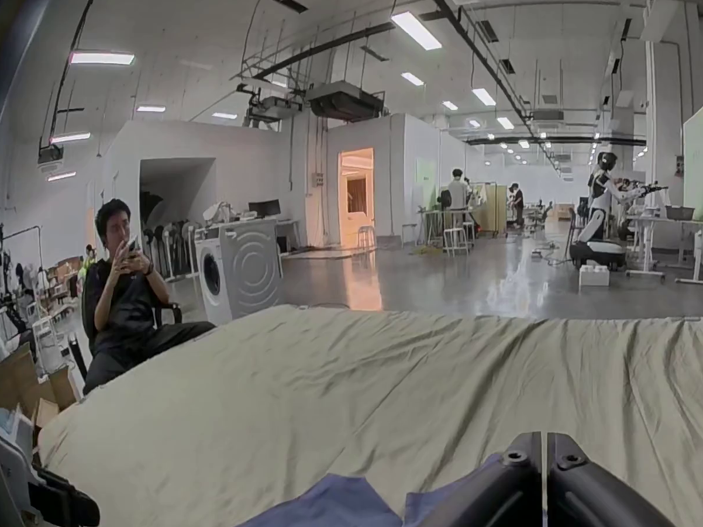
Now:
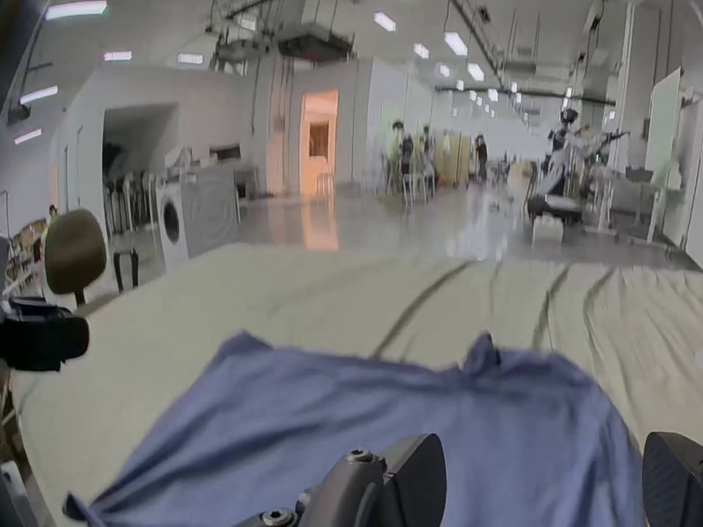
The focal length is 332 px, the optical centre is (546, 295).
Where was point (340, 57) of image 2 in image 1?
[372, 114]
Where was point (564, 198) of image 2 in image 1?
[605, 242]
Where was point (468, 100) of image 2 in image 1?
[499, 150]
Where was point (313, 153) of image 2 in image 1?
[352, 208]
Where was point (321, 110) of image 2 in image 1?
[357, 166]
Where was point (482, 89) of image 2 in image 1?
[513, 139]
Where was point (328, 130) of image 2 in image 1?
[366, 185]
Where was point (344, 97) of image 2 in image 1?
[379, 153]
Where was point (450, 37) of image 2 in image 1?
[477, 90]
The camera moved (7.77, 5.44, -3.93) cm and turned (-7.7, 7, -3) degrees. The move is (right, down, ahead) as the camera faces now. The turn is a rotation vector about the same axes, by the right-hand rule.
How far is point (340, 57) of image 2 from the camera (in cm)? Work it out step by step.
Match in image 1: (372, 114)
Lens distortion: too large to triangulate
Estimated depth: about 502.9 cm
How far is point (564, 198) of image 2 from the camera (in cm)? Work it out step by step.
Match in image 1: (605, 242)
Lens distortion: small
With the camera's turn undone = (605, 242) rotated by (7.7, -7, 3) degrees = (569, 198)
Shift in x = 569 - 564 = 5 px, too small to triangulate
Estimated depth: about 419.4 cm
